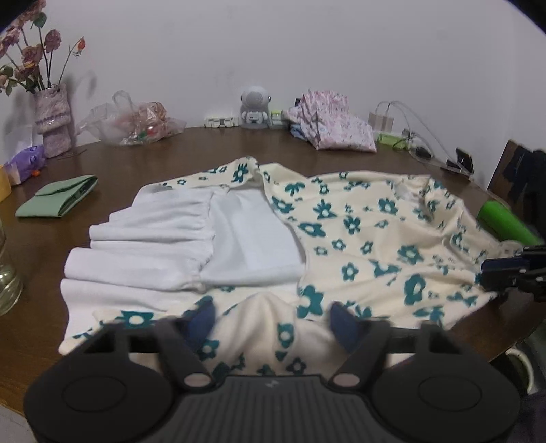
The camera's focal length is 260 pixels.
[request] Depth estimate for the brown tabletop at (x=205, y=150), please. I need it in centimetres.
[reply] About 49.1 centimetres.
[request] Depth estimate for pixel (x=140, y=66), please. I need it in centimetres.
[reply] About 55.4 centimetres.
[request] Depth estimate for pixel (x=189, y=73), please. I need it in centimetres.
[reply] About 60.4 centimetres.
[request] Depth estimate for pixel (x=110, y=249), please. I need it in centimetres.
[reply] About 19.4 centimetres.
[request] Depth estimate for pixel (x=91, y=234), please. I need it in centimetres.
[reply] About 20.8 centimetres.
